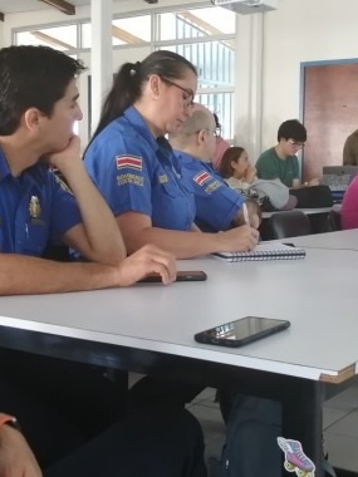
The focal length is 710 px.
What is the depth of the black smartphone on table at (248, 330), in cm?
94.5
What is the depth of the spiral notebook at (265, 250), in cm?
184.6
